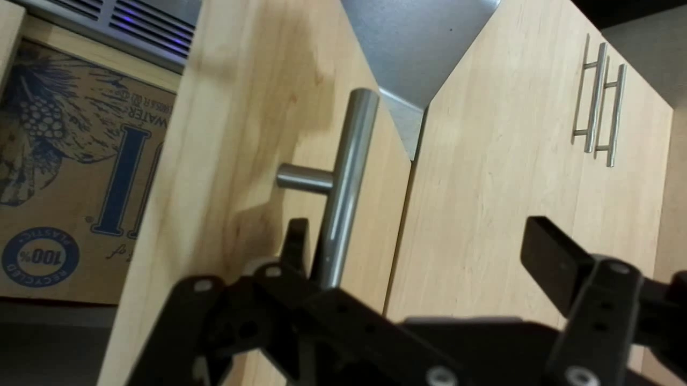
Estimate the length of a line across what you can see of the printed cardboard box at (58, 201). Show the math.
Physical size ≈ 17.9 cm
Endpoints: (33, 298), (96, 64)
Size in the image = √((96 − 33)² + (298 − 64)²) = 242 px
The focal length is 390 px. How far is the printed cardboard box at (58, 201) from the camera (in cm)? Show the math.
Depth = focal length × physical size / size in the image = 390 × 17.9 / 242 = 28.8 cm
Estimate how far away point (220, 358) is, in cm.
10.9
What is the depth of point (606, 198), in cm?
73.5
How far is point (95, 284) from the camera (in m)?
0.30
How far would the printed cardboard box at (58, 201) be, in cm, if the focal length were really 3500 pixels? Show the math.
Depth = focal length × physical size / size in the image = 3500 × 17.9 / 242 = 258.9 cm
